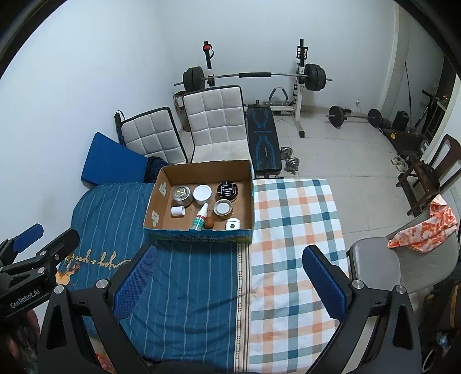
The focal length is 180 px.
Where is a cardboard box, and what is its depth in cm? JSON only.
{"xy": [154, 223], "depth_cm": 55.9}
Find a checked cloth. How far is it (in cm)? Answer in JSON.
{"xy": [290, 325], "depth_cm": 38.1}
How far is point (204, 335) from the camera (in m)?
0.389
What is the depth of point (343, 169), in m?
1.532
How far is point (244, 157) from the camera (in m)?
1.165
